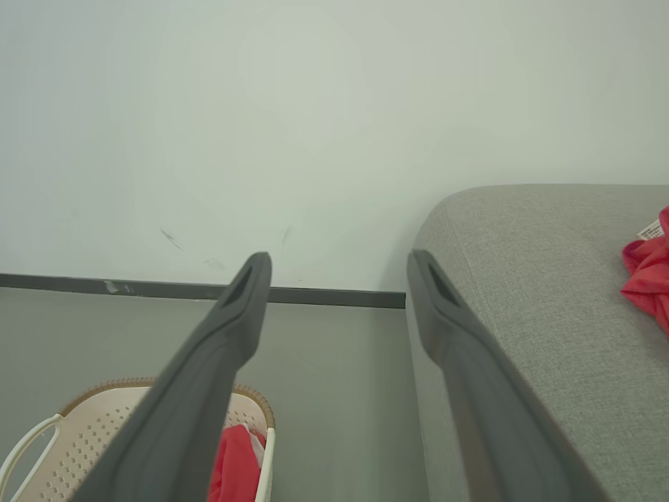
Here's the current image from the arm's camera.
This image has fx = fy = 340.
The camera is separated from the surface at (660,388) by 8.8in.
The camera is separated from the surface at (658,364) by 9.4in.
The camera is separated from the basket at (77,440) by 17.2in.
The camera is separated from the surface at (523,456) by 2.1in.
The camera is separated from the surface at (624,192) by 18.3in.
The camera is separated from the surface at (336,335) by 28.7in.
